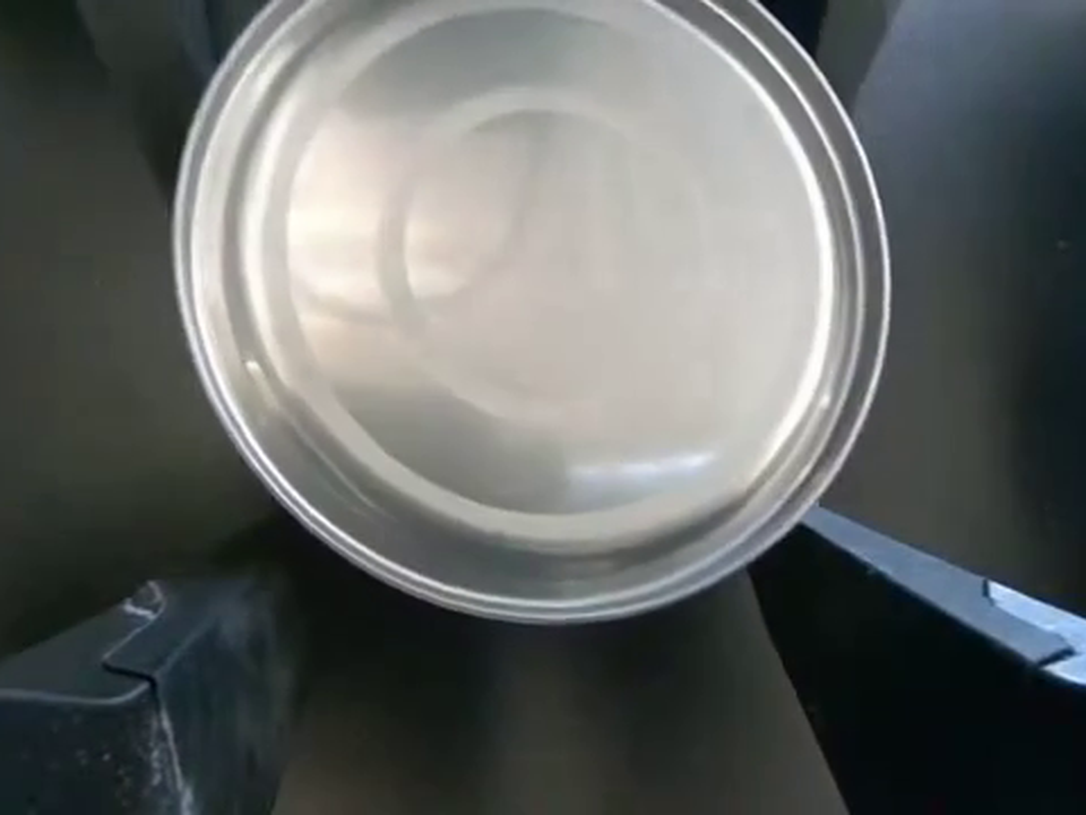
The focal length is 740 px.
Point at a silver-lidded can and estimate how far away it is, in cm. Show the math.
Location: (535, 279)
Edge pixels: (184, 311), (885, 311)
Size in pixels = 885 - 184 = 701 px
True size ~ 8.5 cm
Distance = focal length * true size / size in pixels = 740 * 8.5 / 701 = 9.0 cm
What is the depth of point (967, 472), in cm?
12.9
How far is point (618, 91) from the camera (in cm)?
9.1
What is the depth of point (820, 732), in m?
0.089
